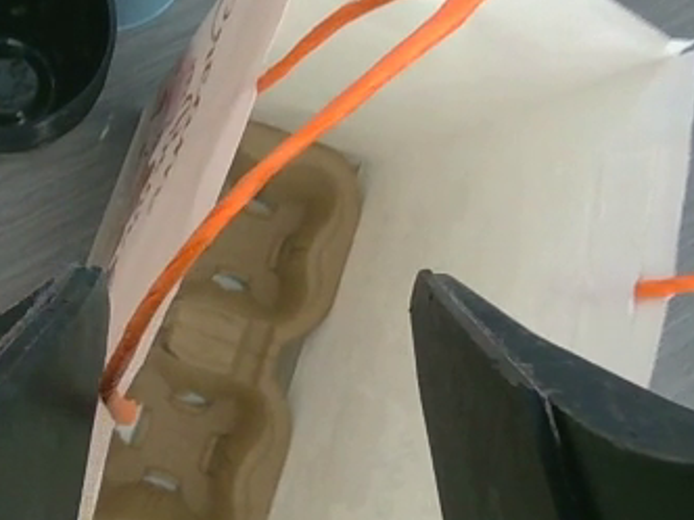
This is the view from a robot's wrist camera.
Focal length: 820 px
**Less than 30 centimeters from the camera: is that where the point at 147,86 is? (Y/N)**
N

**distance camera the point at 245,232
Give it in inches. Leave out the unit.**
16.1

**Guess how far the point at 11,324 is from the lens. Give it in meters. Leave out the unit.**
0.109

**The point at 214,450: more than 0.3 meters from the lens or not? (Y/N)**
Y

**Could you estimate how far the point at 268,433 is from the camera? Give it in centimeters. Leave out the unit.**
39.5

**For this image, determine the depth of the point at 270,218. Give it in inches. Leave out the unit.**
16.2

